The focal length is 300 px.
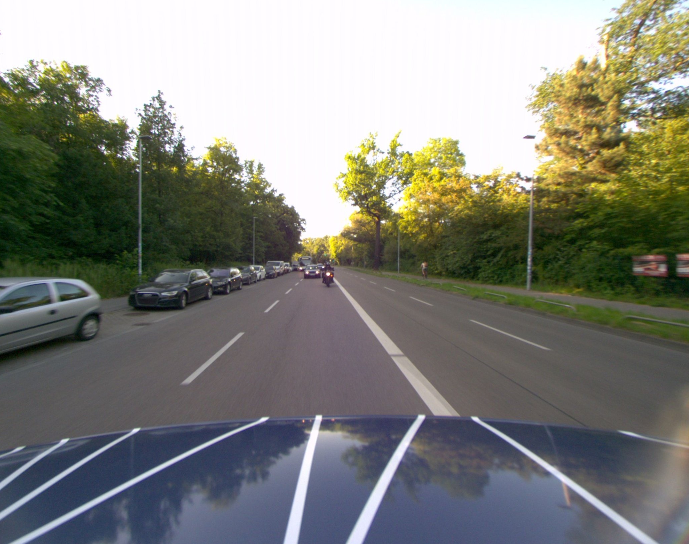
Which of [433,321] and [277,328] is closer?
[277,328]

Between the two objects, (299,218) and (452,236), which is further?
(299,218)

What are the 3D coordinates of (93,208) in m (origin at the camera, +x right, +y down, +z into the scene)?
(-13.80, -3.48, 15.46)

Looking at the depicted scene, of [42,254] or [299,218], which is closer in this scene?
[42,254]

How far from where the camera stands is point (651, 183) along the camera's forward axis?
21.4 m

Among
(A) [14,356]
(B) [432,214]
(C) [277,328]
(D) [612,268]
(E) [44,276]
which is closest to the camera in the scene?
(A) [14,356]

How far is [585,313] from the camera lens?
10.7 m

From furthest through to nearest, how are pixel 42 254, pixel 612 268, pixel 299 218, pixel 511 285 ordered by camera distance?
pixel 299 218 > pixel 511 285 > pixel 612 268 > pixel 42 254

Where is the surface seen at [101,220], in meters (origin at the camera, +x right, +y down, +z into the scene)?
(-12.60, -2.65, 14.62)

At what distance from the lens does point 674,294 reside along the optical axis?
48.8 feet

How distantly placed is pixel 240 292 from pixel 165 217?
10.6 m

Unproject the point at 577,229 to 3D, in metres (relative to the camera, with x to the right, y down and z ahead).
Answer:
(11.43, -2.13, 16.04)

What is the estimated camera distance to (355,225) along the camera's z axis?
7196 centimetres

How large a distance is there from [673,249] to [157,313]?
21.4m

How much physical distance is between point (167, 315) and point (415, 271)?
34.9 meters

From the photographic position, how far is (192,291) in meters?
11.7

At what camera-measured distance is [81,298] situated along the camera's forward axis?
6249 millimetres

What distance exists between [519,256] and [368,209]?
27.7 m

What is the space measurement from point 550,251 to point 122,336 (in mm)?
19989

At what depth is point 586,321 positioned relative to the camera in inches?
366

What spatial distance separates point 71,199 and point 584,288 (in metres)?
25.8

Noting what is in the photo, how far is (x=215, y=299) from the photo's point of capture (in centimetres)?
1471

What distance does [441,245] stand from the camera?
3341cm
